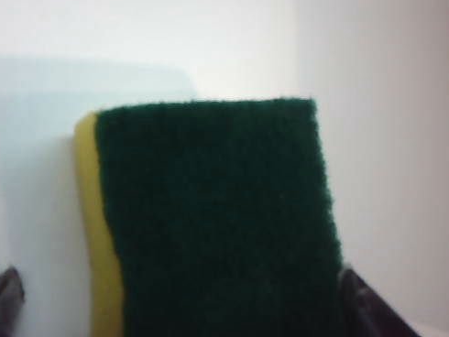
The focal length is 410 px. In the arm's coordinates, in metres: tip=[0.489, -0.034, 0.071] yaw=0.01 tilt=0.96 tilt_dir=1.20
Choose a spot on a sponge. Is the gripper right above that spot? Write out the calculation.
Sponge: pixel (210, 227)
Where the gripper would land: (178, 284)
Gap right in the image ≈ 0.007 m
Gap up in the image ≈ 0.014 m
Image right, in the arm's axes = (cos(yaw), sin(yaw)) = (cos(0.01), sin(0.01)) = (1.000, 0.010)
Image up, in the arm's axes = (-sin(yaw), cos(yaw)) = (-0.010, 1.000)
Move = gap right × image right + gap up × image up = 0.007 × (1.000, 0.010) + 0.014 × (-0.010, 1.000) = (0.007, 0.014) m
New position = tip + move = (0.489, -0.034) + (0.007, 0.014) = (0.496, -0.020) m
Length of the move = √(0.007² + 0.014²) = 0.016 m
Lined up (within 0.02 m)? 0.016 < 0.02, so yes
